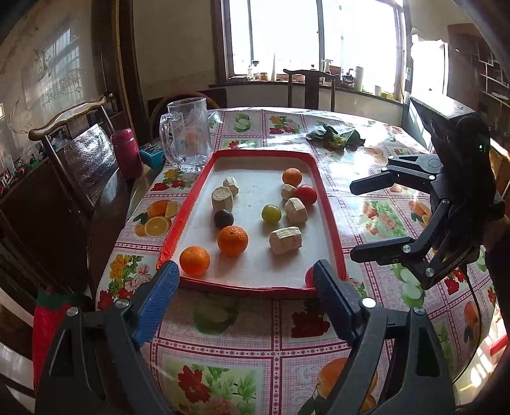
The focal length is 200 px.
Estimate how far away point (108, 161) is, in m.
0.62
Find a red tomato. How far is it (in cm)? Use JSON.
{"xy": [305, 192], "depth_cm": 29.0}
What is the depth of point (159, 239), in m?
0.26
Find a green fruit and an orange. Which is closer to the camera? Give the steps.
Green fruit: at (271, 214), depth ≈ 26.8 cm
Orange: at (232, 238), depth ≈ 22.1 cm
Comparison: 22.1 < 26.8
Answer: orange
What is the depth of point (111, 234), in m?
0.31
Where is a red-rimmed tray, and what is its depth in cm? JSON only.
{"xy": [259, 273], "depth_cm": 21.7}
